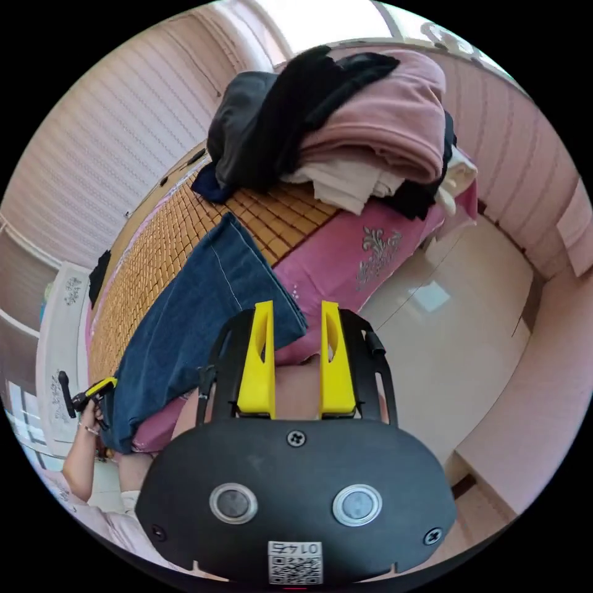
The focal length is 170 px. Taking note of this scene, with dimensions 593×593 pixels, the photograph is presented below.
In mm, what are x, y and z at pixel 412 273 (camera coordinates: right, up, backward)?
(565, 141, -745)

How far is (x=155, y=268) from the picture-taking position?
44.0cm

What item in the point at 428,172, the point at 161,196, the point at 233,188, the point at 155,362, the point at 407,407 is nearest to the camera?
the point at 428,172

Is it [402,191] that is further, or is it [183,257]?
[183,257]

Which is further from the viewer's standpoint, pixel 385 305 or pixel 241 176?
pixel 385 305

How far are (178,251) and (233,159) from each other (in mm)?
282

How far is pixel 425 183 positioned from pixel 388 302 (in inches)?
26.39

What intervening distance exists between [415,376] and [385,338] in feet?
0.72

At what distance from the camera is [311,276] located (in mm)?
261

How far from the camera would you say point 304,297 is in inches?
10.56

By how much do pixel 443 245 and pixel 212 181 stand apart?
108.9 centimetres

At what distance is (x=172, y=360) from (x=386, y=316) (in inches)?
31.50

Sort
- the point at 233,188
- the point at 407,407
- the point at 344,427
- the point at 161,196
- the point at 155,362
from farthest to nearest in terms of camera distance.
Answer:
the point at 161,196
the point at 407,407
the point at 233,188
the point at 155,362
the point at 344,427

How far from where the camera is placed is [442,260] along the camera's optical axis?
69.8 centimetres

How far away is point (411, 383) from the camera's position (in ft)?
1.98

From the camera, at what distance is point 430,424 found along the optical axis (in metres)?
0.51

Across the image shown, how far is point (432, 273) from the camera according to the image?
2.314ft

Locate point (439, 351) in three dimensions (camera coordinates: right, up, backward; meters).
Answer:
(0.621, -0.217, -0.594)

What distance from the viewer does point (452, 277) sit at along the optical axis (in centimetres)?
65.7

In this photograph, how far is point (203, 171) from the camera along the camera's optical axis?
1.410 feet

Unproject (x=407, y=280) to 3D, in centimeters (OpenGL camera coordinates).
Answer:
(53.6, 10.9, -74.7)

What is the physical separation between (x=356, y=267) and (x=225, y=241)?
245 millimetres

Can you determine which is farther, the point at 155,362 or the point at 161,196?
the point at 161,196
